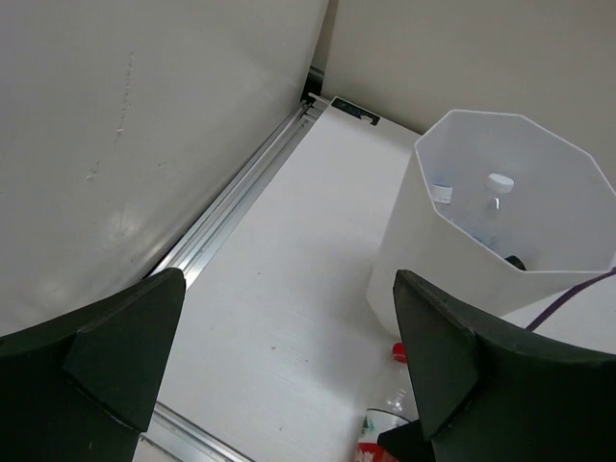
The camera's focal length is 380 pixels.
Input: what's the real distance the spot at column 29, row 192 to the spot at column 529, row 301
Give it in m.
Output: 0.478 m
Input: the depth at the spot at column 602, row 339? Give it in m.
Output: 0.620 m
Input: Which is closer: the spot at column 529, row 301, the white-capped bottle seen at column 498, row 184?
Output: The spot at column 529, row 301
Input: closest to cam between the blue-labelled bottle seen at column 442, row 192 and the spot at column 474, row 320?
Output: The spot at column 474, row 320
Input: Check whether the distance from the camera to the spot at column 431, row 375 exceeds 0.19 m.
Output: No
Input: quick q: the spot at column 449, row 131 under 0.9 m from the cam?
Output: Yes
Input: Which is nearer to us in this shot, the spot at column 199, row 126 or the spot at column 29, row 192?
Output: The spot at column 29, row 192
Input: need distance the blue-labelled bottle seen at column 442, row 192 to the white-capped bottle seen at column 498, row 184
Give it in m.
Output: 0.068 m
